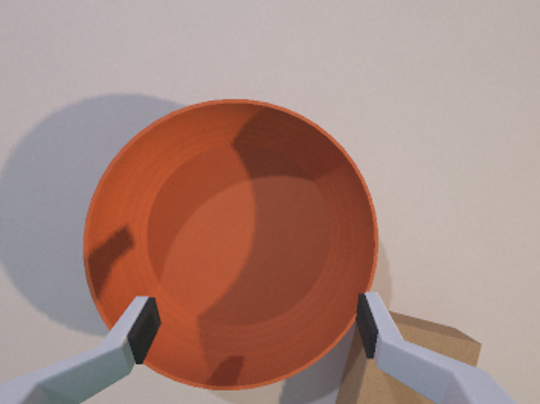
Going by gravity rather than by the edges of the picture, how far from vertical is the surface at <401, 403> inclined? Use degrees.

90

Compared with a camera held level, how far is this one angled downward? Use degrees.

86

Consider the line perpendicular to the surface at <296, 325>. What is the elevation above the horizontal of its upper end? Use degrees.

25

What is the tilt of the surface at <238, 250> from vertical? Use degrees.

90

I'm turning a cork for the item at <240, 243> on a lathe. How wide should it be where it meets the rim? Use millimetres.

141

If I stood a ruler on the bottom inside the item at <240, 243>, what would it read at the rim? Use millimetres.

41

